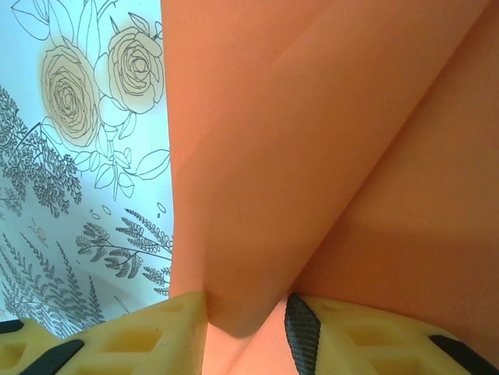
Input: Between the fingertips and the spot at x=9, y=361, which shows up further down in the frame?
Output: the spot at x=9, y=361
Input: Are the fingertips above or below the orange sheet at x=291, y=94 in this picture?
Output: below
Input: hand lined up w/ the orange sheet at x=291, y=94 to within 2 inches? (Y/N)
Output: N
